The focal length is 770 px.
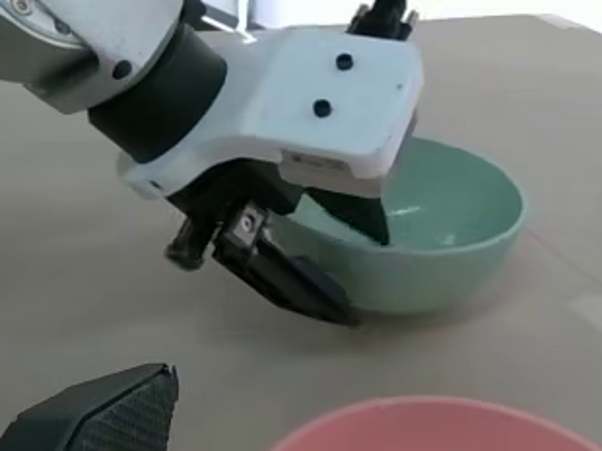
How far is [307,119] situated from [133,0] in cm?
6.6

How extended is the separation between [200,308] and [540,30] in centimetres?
64.7

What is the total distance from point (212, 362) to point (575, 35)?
2.254 ft

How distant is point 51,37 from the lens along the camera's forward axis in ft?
0.779

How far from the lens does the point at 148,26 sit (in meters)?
0.258

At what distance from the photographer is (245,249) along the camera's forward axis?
0.970ft

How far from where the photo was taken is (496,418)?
24.3cm

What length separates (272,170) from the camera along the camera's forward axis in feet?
0.942

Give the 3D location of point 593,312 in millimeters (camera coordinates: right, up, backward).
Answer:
(153, -45, -386)

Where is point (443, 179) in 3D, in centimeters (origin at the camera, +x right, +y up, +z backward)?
(8.1, 2.5, -43.5)

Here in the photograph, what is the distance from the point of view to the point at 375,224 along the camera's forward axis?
34.3 centimetres

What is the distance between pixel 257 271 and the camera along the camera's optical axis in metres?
0.308

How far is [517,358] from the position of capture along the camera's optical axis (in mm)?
346

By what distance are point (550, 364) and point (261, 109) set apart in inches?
7.34

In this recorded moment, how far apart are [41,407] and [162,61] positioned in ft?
0.648

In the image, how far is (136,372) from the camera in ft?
0.313

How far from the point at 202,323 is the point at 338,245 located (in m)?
0.071

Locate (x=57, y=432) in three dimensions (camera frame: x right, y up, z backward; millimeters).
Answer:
(-24, -20, -75)
